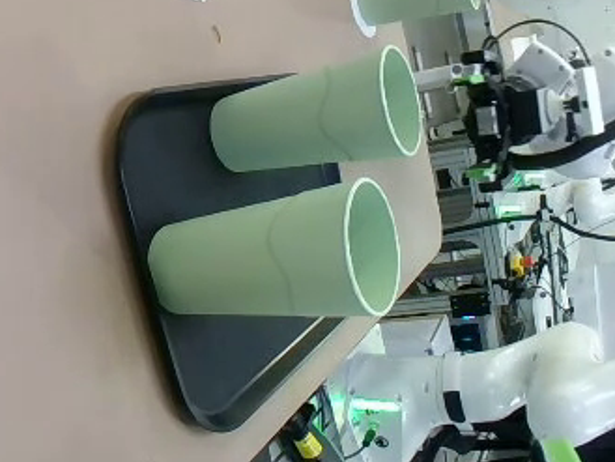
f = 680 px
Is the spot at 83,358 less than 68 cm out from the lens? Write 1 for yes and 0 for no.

1

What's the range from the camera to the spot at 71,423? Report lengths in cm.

38.3 cm

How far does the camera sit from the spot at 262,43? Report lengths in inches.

26.2 in

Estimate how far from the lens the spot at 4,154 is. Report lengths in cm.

35.9 cm

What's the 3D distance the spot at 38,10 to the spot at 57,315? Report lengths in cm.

18.8 cm

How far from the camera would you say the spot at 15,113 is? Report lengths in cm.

37.0 cm

